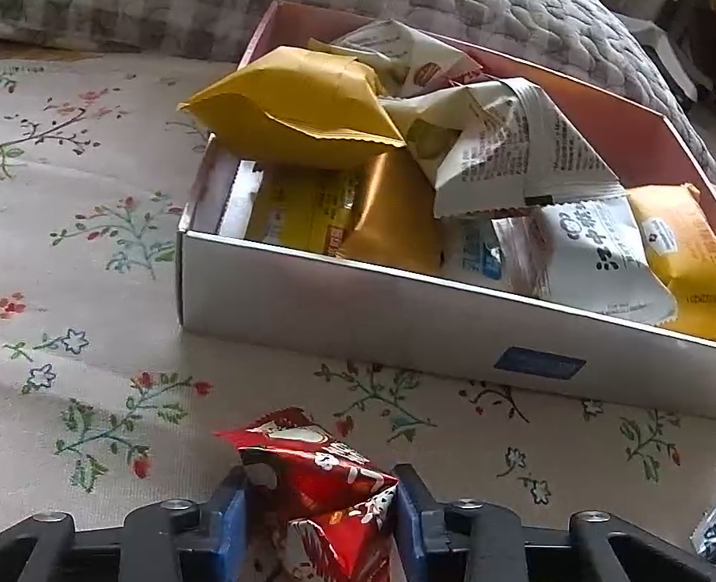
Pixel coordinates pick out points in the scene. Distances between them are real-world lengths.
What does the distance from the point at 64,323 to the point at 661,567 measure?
18.5cm

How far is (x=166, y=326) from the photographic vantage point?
192mm

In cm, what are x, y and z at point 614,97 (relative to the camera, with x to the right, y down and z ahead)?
(15.9, -12.2, 32.2)

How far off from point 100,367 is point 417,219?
120 mm

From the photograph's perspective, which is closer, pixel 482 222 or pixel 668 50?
pixel 482 222

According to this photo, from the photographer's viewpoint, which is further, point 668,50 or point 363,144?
point 668,50

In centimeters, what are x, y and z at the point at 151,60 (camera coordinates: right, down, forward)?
(-11.6, -13.4, 30.0)

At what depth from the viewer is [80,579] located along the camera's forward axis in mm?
79

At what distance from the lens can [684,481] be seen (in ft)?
0.66

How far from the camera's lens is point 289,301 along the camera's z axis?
0.589ft

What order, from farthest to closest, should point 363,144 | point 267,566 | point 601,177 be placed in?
1. point 601,177
2. point 363,144
3. point 267,566

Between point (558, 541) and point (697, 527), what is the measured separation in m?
0.14

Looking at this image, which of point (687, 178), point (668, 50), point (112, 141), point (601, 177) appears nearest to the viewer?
point (601, 177)

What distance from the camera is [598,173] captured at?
20.1cm

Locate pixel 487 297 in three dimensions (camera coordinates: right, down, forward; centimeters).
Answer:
(3.9, 0.2, 17.4)

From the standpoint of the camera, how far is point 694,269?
215mm

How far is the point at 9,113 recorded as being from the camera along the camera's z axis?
24.1 cm

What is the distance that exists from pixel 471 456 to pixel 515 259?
0.250ft

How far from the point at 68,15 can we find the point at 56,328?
21.4 cm

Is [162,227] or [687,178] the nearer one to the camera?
[162,227]

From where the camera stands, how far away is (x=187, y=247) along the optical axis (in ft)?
0.54

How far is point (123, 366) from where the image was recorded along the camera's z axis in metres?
0.18

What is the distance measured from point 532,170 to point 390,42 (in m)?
0.12
